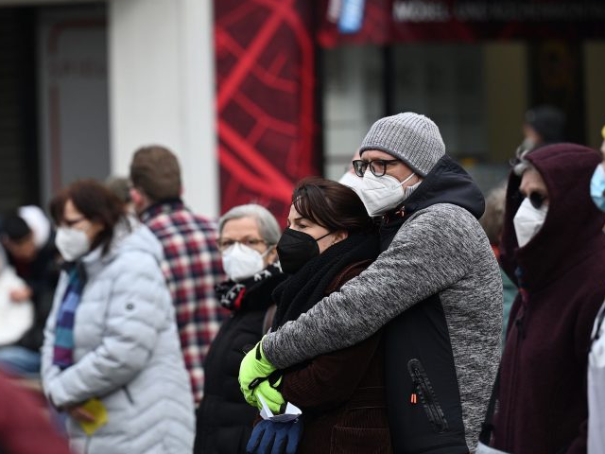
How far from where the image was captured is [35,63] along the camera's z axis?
2178cm

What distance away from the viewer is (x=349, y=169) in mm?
10057

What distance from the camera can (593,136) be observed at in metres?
23.5

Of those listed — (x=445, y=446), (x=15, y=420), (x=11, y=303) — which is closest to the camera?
(x=15, y=420)

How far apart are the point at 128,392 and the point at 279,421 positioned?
357 centimetres

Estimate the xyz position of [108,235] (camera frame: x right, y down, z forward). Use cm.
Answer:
(-84, 4, 1126)

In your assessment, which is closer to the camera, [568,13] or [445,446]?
[445,446]

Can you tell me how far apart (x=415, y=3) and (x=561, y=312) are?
38.9ft

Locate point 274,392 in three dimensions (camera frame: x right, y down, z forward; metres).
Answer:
(-0.08, 0.46, 7.35)

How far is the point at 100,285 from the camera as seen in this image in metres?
10.9

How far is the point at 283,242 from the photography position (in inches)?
305

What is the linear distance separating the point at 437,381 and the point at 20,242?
34.8 ft

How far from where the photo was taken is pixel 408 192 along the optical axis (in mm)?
7612

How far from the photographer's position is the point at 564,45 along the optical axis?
74.8 feet

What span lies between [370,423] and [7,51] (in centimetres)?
1518

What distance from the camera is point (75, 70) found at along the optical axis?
69.9ft

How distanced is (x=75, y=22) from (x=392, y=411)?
14400mm

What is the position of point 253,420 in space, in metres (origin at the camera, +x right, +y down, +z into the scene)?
(-0.17, 0.67, 9.13)

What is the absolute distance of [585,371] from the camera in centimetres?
788

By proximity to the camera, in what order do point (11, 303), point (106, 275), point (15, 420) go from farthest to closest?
point (11, 303), point (106, 275), point (15, 420)

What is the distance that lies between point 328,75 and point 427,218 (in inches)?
514

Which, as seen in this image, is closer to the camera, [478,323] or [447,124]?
[478,323]

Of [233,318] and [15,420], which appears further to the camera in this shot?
[233,318]
